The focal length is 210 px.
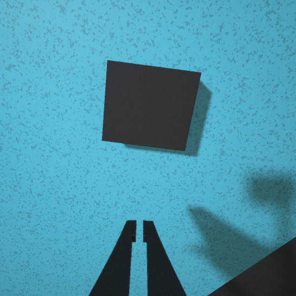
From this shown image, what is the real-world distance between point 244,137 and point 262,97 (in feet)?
0.159

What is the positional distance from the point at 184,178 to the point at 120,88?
0.471 feet

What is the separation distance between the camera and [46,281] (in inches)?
13.27

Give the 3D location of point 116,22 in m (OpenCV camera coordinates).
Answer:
(-0.032, -0.128, 0.215)

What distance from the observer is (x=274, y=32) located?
222 millimetres

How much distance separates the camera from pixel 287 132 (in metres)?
0.259

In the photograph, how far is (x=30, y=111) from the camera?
0.800 feet

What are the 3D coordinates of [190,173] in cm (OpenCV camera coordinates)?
(5.4, 3.3, 27.5)

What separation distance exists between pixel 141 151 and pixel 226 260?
0.711 ft

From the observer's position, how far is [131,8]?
211mm

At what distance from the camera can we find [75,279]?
0.337 meters

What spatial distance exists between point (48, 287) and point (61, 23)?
1.272 feet

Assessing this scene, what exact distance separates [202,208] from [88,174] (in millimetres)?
160

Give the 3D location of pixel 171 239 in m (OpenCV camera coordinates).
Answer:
(0.034, 0.134, 0.311)

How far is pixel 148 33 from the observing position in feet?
0.720

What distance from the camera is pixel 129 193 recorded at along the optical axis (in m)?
0.284

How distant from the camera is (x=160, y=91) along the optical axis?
197 mm
